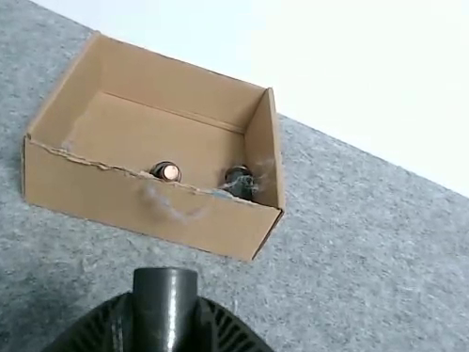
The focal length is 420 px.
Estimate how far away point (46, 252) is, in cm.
23.9
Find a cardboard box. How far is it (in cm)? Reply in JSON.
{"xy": [129, 108], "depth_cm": 36.1}
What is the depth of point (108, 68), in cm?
34.7
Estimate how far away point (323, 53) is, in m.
0.397
